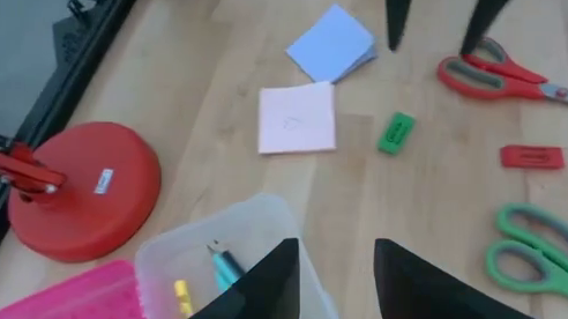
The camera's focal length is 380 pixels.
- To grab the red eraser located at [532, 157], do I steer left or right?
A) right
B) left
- A
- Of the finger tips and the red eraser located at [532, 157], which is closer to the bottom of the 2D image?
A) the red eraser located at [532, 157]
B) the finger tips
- B
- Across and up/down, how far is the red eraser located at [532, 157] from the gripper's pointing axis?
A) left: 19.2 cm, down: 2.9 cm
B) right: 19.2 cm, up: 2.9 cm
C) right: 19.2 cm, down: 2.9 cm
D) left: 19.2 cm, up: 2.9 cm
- C
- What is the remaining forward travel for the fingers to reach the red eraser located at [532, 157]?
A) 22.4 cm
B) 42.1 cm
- A
